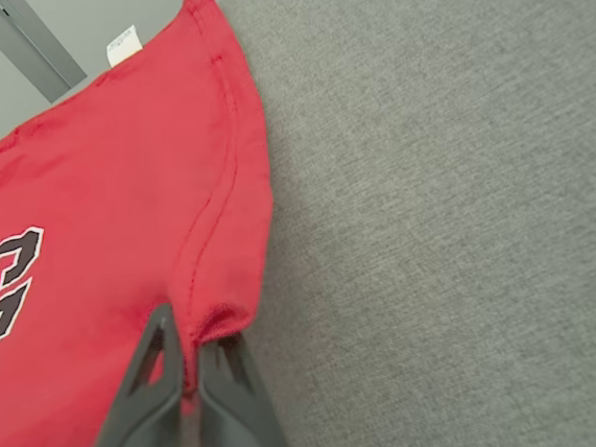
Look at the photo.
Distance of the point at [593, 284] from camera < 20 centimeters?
yes
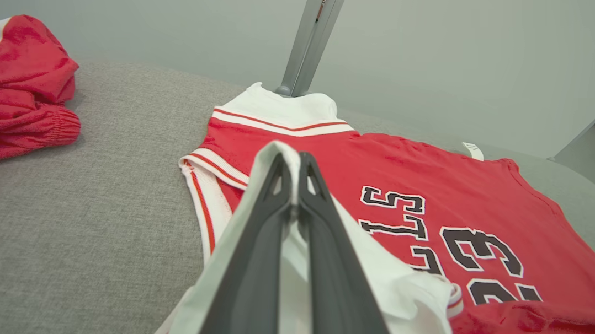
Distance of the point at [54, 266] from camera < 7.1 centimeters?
no
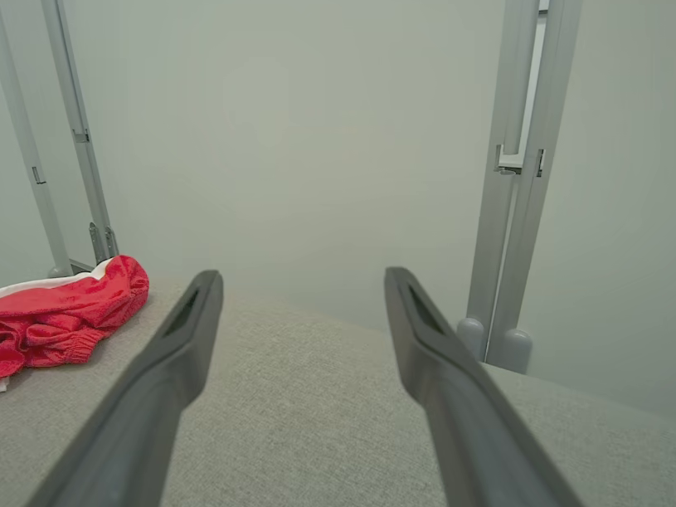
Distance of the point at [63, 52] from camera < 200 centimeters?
yes
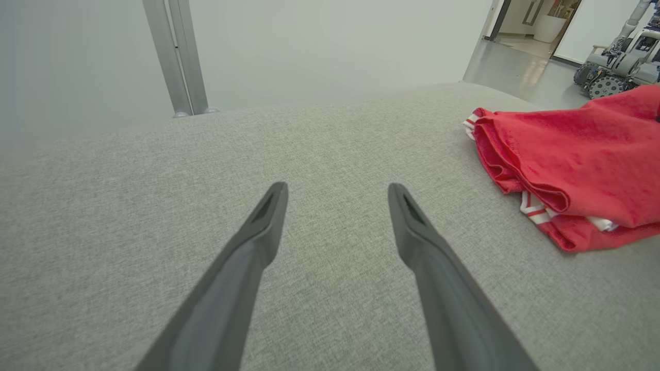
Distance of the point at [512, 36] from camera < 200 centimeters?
no
